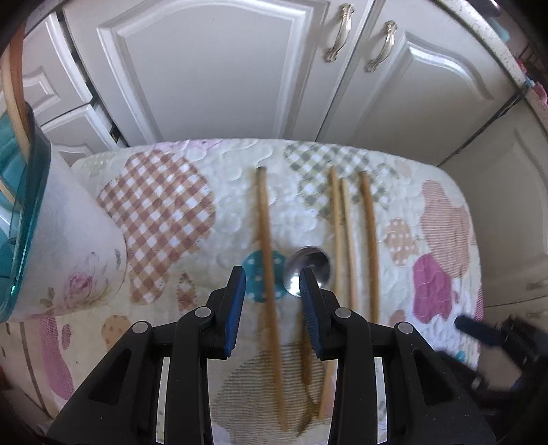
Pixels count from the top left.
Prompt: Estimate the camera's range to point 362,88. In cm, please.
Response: The depth is 29.2 cm.

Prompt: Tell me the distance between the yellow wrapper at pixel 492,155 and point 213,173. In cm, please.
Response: I can't spot any yellow wrapper.

